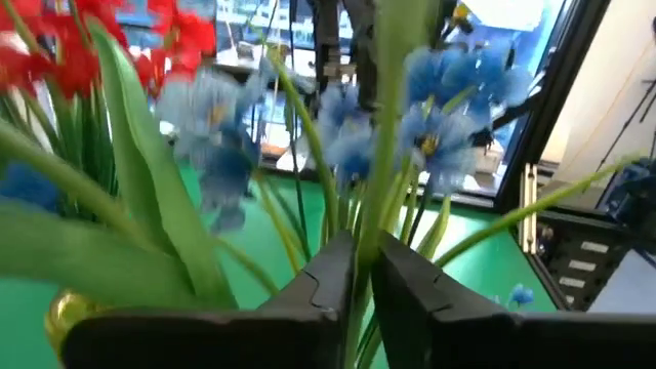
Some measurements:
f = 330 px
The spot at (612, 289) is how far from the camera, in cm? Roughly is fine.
The camera sees the spot at (612, 289) at a depth of 181 cm.

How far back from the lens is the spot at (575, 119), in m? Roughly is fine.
The distance from the camera to the spot at (575, 119) is 2.86 m.

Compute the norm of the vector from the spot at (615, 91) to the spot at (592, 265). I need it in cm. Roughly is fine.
The real-world distance between the spot at (615, 91) and the spot at (592, 265) is approximately 295 cm.

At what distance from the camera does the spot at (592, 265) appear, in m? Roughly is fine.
The spot at (592, 265) appears at a camera distance of 0.67 m.

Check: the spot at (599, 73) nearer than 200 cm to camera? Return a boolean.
False

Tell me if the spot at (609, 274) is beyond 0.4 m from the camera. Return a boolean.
True

